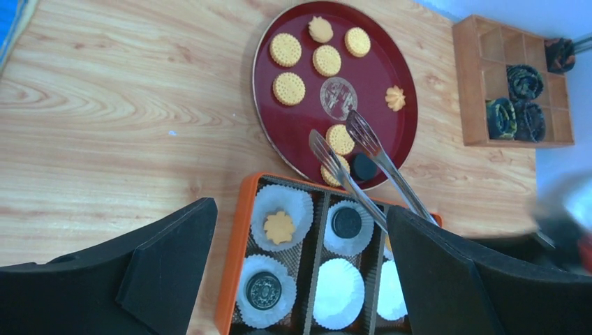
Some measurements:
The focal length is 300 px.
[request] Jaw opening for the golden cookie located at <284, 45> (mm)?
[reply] 48 mm
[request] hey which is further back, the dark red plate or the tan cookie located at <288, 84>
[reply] the dark red plate
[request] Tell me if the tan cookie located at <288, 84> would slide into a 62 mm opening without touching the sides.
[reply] yep
